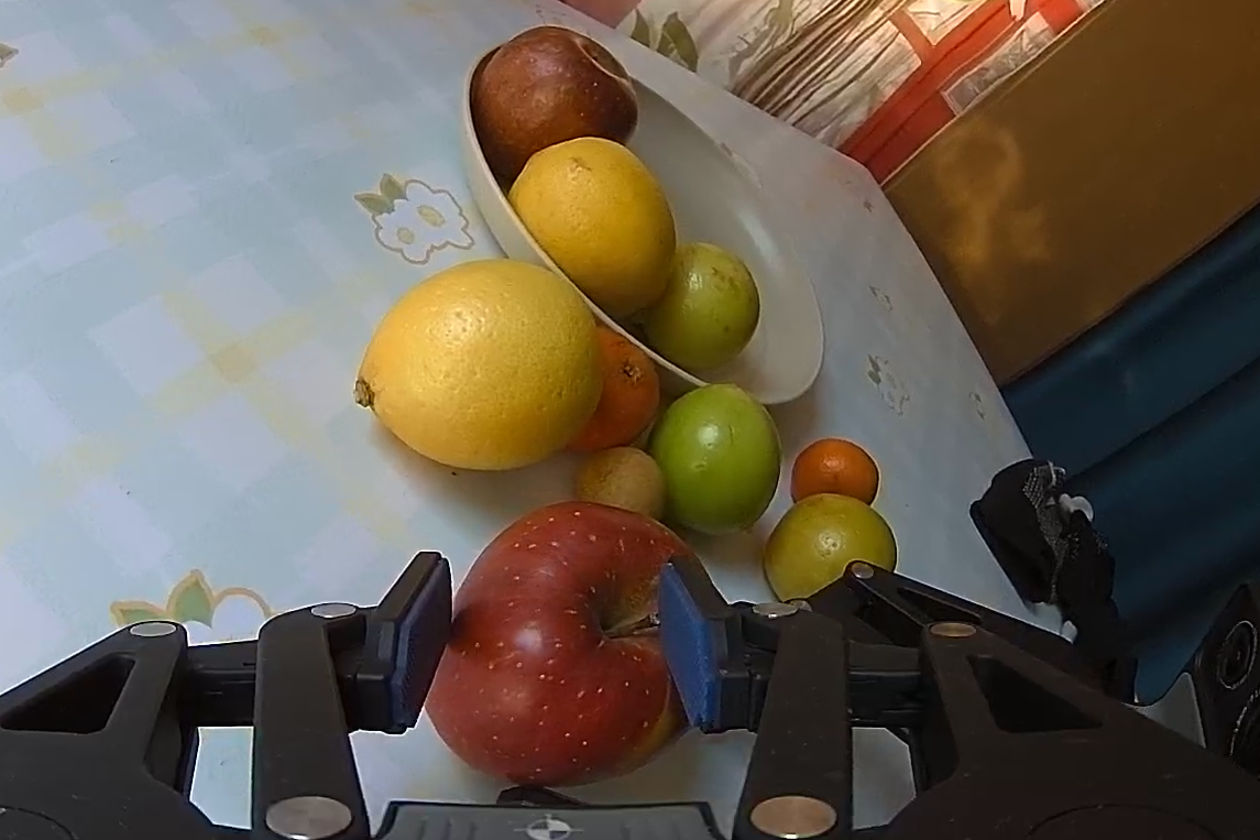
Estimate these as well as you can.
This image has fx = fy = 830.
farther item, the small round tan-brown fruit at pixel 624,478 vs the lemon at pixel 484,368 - the small round tan-brown fruit
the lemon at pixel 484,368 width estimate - 2.0 in
